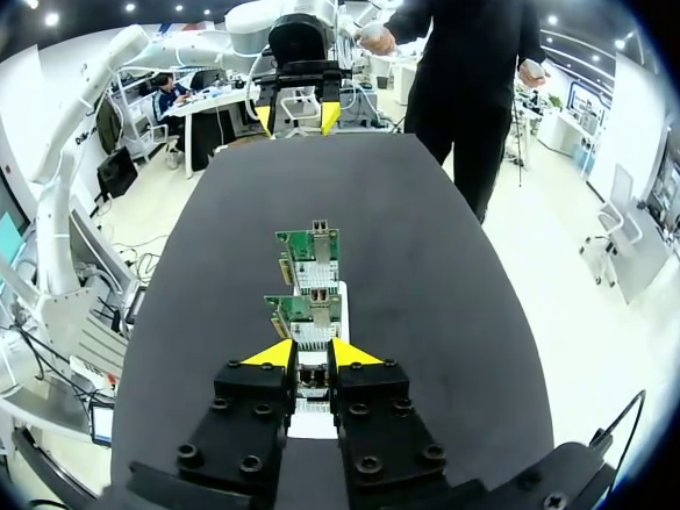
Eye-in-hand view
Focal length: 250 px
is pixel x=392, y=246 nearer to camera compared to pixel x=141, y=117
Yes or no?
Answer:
Yes.
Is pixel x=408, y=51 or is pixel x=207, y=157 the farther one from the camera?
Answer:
Pixel x=408, y=51.
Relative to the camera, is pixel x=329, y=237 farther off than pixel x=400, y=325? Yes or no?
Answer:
No.
